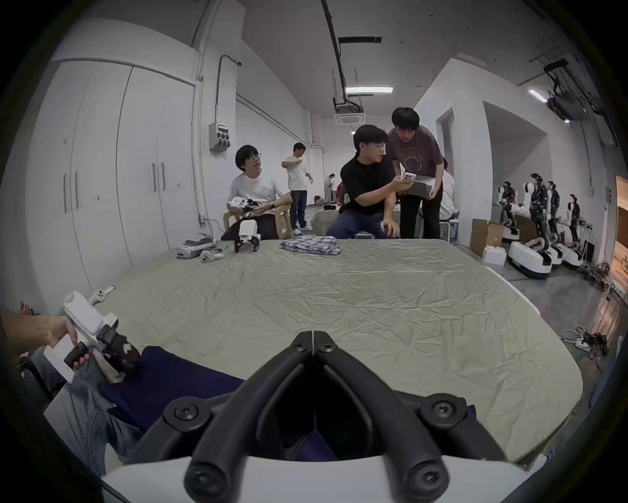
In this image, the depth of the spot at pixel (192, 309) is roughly 0.5 meters.
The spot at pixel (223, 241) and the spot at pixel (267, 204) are 0.5 meters apart.
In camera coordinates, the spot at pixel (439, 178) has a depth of 1.2 meters.
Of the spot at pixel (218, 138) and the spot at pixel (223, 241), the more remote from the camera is the spot at pixel (218, 138).
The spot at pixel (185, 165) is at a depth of 1.6 meters.
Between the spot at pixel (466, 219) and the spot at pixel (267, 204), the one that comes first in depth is the spot at pixel (267, 204).
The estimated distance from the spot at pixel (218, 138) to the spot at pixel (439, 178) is 2.5 meters.
